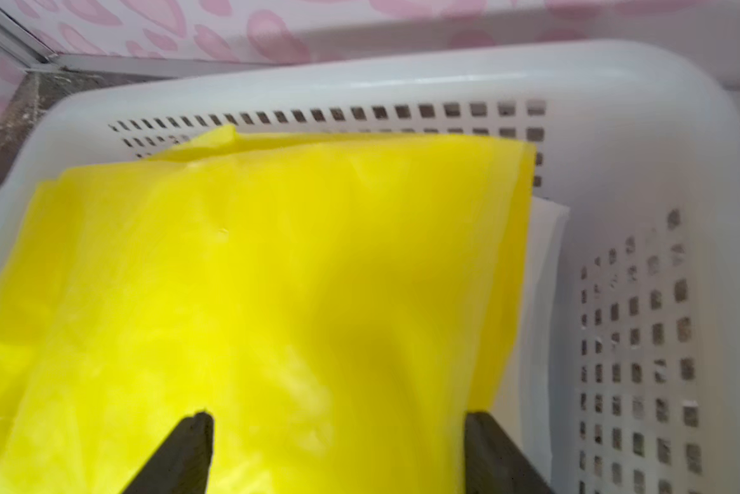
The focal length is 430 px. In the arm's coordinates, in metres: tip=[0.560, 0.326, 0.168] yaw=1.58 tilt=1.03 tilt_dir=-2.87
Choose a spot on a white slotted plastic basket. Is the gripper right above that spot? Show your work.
White slotted plastic basket: at (688, 479)
Going straight down, the gripper lands at: (359, 444)
Offset right in the image: about 0.078 m
Offset up in the image: about -0.006 m
Image right, in the arm's axes = (cos(yaw), sin(yaw)) = (cos(1.58), sin(1.58)) = (-0.009, 1.000)
Image up, in the arm's axes = (-sin(yaw), cos(yaw)) = (-1.000, -0.009)
Move = offset right * image right + offset up * image up = 0.078 * (-0.009, 1.000) + (-0.006) * (-1.000, -0.009) = (0.005, 0.078) m
Target = tip + move = (0.560, 0.326) + (0.005, 0.078) = (0.565, 0.404) m
Length of the move = sqrt(0.005^2 + 0.078^2) = 0.078 m
Lined up (within 0.02 m)? 0.078 >= 0.02, so no
